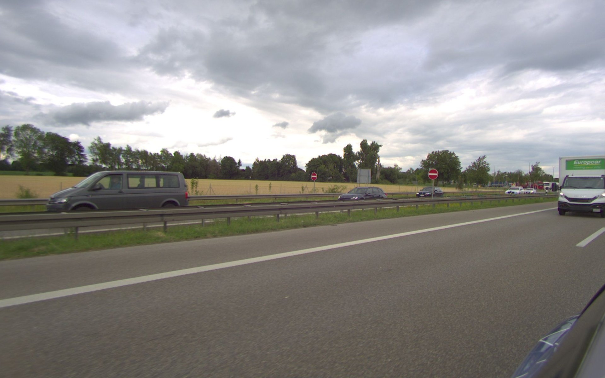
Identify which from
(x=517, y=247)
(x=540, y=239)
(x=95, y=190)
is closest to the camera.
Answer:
(x=517, y=247)

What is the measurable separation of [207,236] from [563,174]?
21.2 metres

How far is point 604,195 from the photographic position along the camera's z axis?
53.2ft

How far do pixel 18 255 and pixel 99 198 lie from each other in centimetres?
536

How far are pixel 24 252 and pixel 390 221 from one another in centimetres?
1112

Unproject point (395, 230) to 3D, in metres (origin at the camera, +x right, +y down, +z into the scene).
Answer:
(3.18, 1.41, 10.23)

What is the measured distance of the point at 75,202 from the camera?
10.7m

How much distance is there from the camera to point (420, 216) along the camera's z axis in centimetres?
1496

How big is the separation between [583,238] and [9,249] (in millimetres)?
14190

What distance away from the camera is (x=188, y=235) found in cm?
843

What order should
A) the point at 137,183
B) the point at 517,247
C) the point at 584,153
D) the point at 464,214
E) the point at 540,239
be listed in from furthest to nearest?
the point at 584,153 → the point at 464,214 → the point at 137,183 → the point at 540,239 → the point at 517,247

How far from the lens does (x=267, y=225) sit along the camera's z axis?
10351 millimetres

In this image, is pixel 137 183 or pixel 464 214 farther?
pixel 464 214

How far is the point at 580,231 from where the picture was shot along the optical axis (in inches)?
421

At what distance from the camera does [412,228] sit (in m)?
10.8

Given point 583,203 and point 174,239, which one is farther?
point 583,203

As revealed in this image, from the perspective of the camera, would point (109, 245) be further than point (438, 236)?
No

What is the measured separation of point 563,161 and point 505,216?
724 centimetres

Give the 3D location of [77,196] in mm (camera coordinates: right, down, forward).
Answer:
(-7629, 357, 10826)

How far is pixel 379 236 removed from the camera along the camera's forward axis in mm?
9072

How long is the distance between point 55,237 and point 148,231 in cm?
262

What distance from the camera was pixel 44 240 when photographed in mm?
7264

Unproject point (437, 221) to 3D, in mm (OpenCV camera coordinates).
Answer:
(5698, 1438, 12814)
